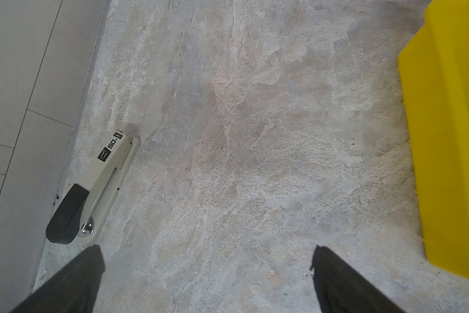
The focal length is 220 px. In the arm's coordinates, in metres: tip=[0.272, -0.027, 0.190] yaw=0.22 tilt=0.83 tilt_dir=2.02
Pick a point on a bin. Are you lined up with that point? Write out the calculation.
Bin: at (466, 126)
Spot straight below the gripper: (240, 227)
Offset right in the image: about 0.184 m
Offset up in the image: about 0.075 m
Image right, in the arm's axes = (cos(yaw), sin(yaw)) = (cos(0.22), sin(0.22)) = (0.976, 0.218)
Image up, in the arm's axes = (-sin(yaw), cos(yaw)) = (-0.218, 0.976)
Move = offset right * image right + offset up * image up = 0.184 * (0.976, 0.218) + 0.075 * (-0.218, 0.976) = (0.163, 0.113) m
Target = tip + move = (0.272, -0.027) + (0.163, 0.113) = (0.435, 0.086) m
Distance to move = sqrt(0.163^2 + 0.113^2) = 0.198 m
Lined up (within 0.02 m)? 0.198 >= 0.02, so no
